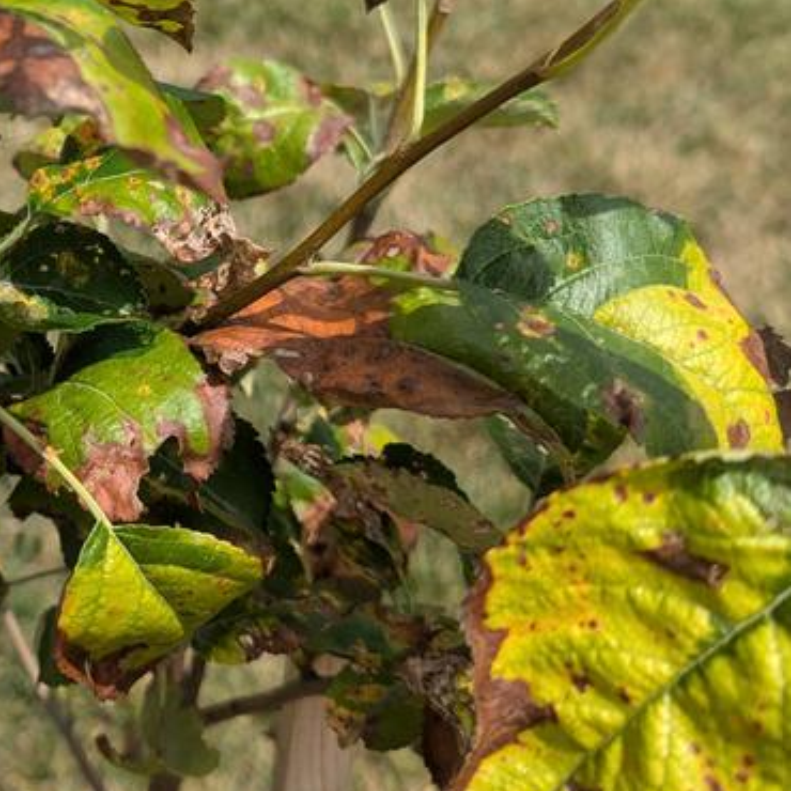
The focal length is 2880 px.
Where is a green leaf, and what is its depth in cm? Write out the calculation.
Pixel: (638, 300)
Endpoints: (505, 210), (779, 420)
Size in the image = √((779 - 505)² + (420 - 210)²) = 345 px
Actual size ≈ 8.7 cm
Distance = focal length · actual size / size in the image = 2880 · 8.7 / 345 = 72.6 cm
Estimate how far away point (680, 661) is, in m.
0.61
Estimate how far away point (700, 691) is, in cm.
60.9
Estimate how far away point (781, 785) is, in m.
0.59
